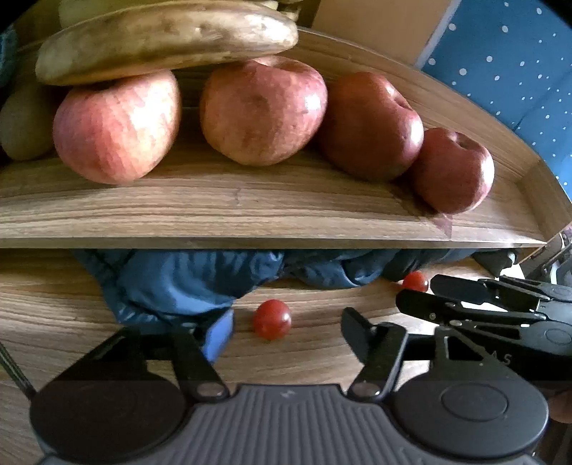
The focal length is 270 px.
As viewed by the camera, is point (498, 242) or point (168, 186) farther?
point (498, 242)

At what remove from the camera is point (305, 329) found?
0.571 ft

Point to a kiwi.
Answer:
(25,122)

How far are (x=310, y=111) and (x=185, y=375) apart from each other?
118mm

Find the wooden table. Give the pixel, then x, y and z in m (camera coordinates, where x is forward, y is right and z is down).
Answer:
(72, 308), at (0.130, -0.146, 0.041)

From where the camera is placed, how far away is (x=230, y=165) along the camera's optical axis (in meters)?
0.14

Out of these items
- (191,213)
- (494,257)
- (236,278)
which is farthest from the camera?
(494,257)

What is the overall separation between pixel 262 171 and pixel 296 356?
11.7cm

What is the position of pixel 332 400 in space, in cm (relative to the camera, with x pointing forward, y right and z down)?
(5.3, 1.0, 3.5)

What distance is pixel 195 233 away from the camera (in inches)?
4.52

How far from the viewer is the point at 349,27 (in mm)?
129

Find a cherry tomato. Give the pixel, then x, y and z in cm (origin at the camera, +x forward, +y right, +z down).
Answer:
(272, 319), at (15.5, -1.0, 4.3)

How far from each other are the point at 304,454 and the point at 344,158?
14.5 centimetres

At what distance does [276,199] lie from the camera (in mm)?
135

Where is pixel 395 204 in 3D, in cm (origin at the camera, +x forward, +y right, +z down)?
(16.3, 7.1, -2.9)

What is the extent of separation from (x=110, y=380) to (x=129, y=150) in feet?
0.28

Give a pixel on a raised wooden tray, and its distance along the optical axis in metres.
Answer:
[250,215], 0.127 metres

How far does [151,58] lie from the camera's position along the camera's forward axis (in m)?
0.06

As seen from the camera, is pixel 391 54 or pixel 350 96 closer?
pixel 350 96

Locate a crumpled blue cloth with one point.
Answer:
(172,283)

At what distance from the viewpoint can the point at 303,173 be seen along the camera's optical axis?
15.0 cm

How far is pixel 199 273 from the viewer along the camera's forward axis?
13.5 cm
